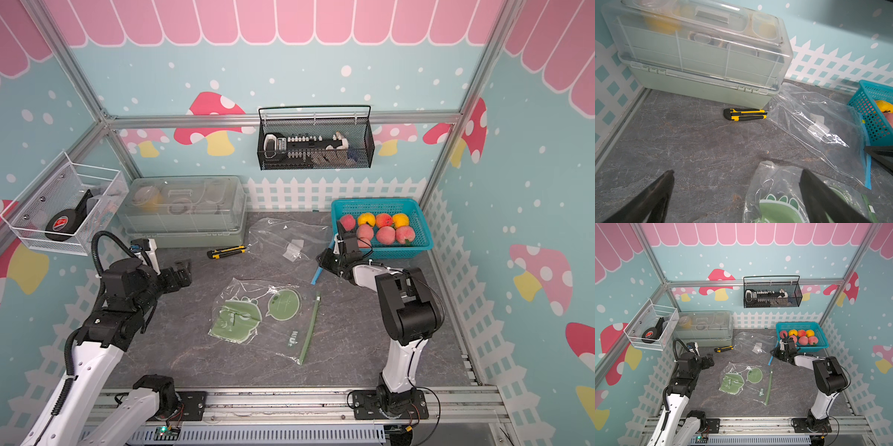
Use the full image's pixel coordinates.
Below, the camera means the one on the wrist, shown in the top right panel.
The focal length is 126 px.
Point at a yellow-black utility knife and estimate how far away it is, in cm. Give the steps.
Position in the image: (745, 114)
Edge pixels: (723, 114), (767, 114)
Size in pixels = 767 - 723 = 44 px
Real size ≈ 14.8 cm
Distance = focal length * real size / size in pixels = 126 * 14.8 / 44 = 42.4 cm
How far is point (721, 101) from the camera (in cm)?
41.0
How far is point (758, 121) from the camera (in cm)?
41.8
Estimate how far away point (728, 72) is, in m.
0.312
